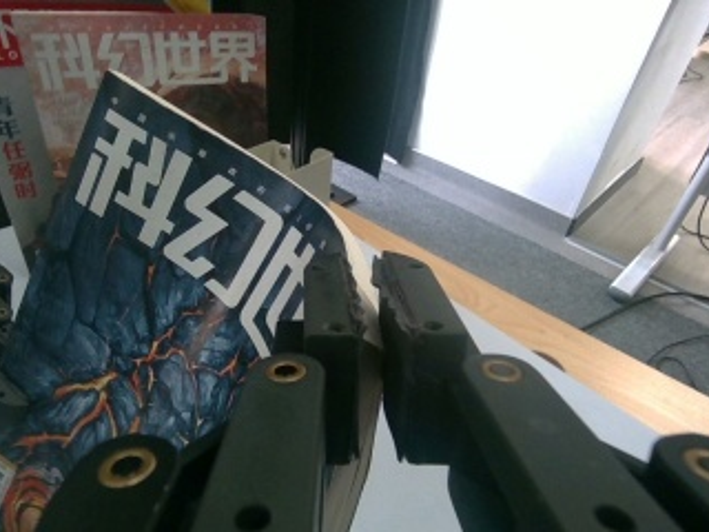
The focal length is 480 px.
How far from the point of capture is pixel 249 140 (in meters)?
0.448

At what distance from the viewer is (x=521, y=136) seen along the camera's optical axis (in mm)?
1788

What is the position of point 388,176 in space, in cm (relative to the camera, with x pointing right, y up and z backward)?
(14.5, 39.1, -211.5)

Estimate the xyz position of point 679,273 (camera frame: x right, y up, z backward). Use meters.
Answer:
(1.129, -0.027, -1.756)

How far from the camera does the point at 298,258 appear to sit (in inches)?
5.32

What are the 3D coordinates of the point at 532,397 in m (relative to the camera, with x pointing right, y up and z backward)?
(0.024, -0.018, -0.066)

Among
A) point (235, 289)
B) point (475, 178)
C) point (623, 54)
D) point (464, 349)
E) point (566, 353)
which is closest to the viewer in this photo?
point (464, 349)

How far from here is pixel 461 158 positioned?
1.981 metres

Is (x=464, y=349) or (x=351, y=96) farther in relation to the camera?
(x=351, y=96)

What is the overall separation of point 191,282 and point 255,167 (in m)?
0.048

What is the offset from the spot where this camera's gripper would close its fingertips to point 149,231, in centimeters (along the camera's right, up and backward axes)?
(-7.0, 1.8, -4.6)

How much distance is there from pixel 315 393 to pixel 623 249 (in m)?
2.007

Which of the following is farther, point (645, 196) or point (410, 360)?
point (645, 196)

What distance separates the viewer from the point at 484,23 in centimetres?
167.2

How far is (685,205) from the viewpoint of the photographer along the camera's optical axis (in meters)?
1.679

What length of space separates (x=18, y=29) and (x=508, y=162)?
5.783 feet

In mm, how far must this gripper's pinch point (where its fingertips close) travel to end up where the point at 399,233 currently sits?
1678

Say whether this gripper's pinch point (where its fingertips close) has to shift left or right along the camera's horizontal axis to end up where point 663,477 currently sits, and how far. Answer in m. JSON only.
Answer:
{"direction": "right", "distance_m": 0.036}

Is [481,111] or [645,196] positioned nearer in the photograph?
[481,111]

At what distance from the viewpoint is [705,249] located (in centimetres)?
190.0

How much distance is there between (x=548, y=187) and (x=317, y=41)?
0.976 m

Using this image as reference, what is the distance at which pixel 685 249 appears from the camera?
1888mm

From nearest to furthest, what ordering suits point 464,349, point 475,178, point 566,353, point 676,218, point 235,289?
1. point 464,349
2. point 235,289
3. point 566,353
4. point 676,218
5. point 475,178

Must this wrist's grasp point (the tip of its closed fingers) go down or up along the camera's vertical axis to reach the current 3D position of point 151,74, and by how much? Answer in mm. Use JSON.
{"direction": "up", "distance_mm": 163}

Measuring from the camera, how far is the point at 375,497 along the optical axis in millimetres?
348

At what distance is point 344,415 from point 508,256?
174.7 centimetres

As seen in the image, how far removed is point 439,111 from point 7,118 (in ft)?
5.723
